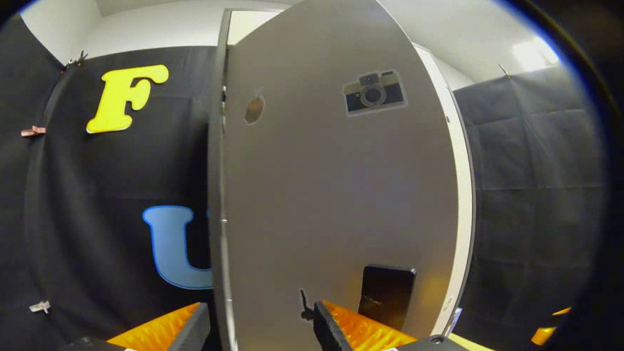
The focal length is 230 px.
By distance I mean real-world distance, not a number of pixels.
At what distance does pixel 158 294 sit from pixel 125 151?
1.733ft

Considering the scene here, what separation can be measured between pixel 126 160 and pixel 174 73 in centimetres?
40.6

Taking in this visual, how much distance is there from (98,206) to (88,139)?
0.924ft

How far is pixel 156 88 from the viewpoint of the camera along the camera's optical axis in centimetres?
60.7

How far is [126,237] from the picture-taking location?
18.82 inches

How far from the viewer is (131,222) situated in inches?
19.51

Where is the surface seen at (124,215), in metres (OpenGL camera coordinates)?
(-0.550, -0.123, -0.490)

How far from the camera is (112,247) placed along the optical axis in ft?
1.470

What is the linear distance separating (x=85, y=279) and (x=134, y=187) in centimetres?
42.1

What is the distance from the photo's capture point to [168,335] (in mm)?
69

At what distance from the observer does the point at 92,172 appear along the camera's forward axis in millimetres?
468

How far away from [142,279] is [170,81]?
0.773 metres

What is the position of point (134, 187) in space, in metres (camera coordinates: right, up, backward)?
(-0.521, -0.026, -0.522)

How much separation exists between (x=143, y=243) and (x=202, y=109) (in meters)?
0.520

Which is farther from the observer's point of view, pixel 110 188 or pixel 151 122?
pixel 151 122

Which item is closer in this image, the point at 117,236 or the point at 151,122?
the point at 117,236

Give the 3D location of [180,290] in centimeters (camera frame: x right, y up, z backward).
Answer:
(-37.5, -38.7, -50.4)

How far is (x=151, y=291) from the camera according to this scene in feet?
1.530

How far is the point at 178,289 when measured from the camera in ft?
1.647

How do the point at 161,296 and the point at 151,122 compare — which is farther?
the point at 151,122

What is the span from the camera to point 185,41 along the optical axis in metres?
0.706
